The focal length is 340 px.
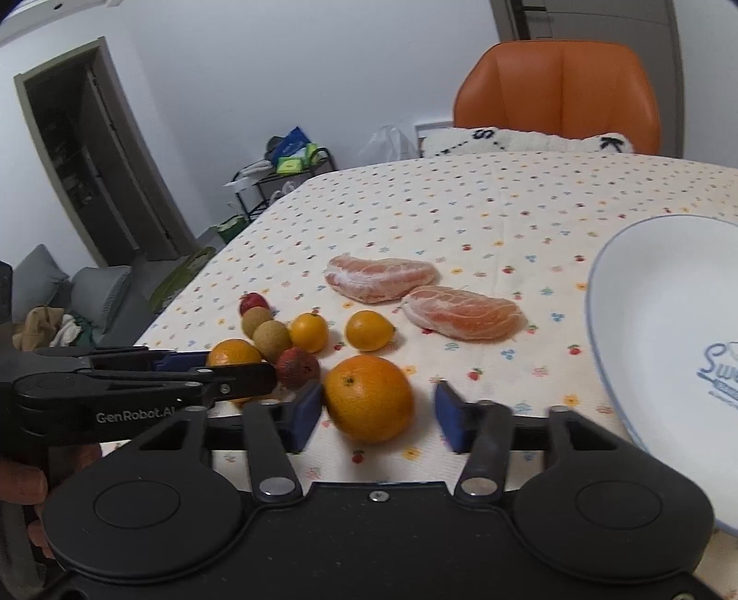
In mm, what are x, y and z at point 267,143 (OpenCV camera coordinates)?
(-658, -947, 1788)

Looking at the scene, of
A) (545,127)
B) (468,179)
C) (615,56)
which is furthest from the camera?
(545,127)

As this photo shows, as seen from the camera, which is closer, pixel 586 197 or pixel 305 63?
pixel 586 197

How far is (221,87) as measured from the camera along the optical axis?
5.431 ft

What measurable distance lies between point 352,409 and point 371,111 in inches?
68.83

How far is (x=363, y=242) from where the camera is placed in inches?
12.15

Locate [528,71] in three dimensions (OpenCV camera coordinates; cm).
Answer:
(32.7, -51.2, 57.5)

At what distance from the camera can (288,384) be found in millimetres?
186

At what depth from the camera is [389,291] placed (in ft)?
0.746

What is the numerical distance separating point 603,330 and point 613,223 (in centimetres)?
15.3

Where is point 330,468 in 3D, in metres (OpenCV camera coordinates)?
(-0.023, 0.079, 0.152)

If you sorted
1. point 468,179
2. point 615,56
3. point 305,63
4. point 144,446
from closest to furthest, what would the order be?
point 144,446 < point 468,179 < point 615,56 < point 305,63

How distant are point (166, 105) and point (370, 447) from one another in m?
2.754

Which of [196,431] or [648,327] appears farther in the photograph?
[648,327]

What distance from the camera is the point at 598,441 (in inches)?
2.69

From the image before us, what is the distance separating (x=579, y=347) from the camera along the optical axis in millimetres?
162

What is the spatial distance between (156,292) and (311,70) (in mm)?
1871

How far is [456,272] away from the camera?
23.6 centimetres

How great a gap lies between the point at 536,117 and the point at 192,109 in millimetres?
2229

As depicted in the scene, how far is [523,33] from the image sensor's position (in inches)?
40.49

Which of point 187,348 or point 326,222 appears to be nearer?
point 187,348

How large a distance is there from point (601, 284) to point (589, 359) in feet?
0.131

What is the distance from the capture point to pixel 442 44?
1208mm
